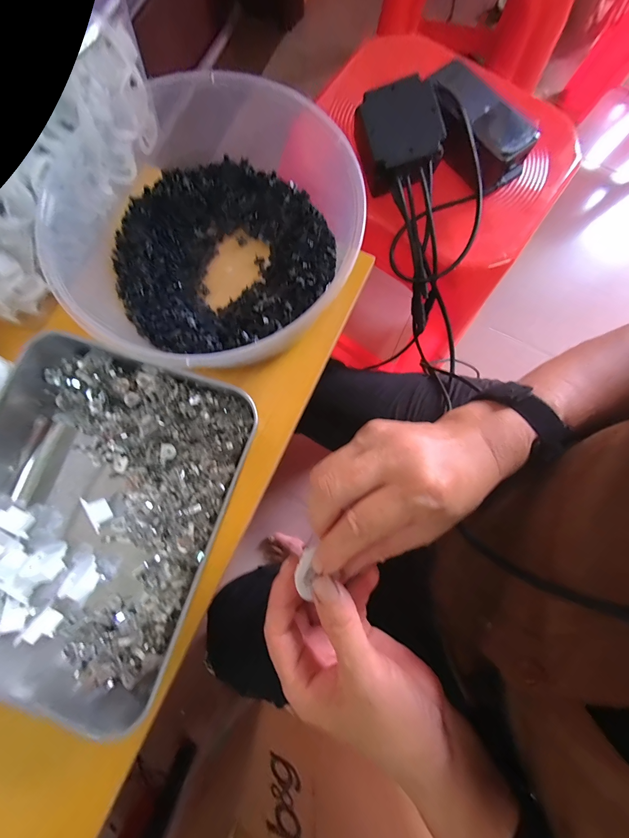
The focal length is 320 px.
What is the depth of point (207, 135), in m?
0.242
